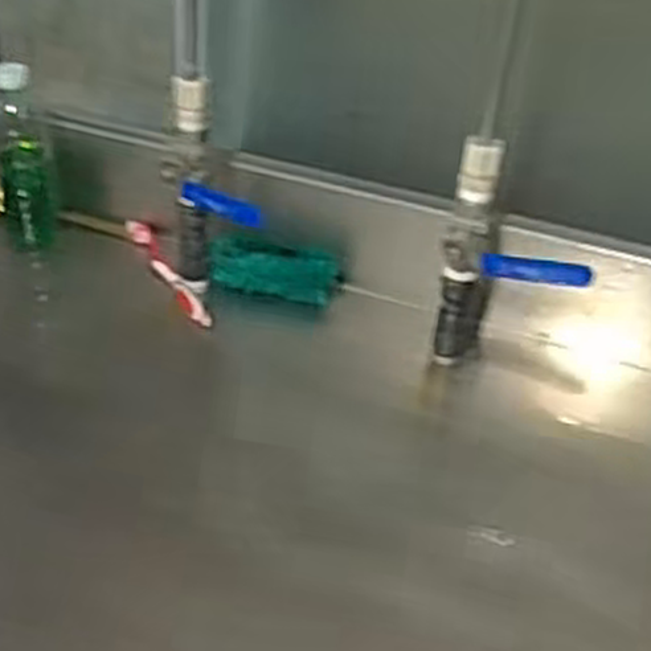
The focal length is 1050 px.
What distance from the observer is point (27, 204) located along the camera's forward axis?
1067 mm

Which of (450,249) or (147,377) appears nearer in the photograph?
(450,249)

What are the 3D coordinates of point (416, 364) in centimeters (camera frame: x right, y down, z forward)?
(8.4, 4.0, 101.8)

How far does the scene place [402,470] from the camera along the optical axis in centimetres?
103.2

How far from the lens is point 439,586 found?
1023mm

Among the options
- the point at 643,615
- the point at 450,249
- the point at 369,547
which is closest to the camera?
the point at 450,249

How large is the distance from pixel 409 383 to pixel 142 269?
0.967 feet

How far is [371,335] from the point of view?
3.364 ft

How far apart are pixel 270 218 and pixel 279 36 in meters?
0.183

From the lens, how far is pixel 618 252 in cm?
95.8

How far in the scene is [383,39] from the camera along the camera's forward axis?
1.055 metres

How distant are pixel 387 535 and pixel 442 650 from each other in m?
0.124

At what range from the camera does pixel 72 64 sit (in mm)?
1204

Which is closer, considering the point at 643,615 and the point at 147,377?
the point at 643,615

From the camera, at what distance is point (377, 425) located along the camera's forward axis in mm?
1034

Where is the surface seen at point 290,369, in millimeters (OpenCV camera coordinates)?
(-36, 45, 1046)

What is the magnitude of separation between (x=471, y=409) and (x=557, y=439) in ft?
0.268

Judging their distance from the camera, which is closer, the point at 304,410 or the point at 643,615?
the point at 643,615

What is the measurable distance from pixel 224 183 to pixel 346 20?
0.194 m

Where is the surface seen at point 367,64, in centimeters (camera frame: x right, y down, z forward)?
(3.5, -24.4, 106.5)

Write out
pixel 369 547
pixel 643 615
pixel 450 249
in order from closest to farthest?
pixel 450 249 < pixel 643 615 < pixel 369 547

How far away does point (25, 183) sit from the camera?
1.048m

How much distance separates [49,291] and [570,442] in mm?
554
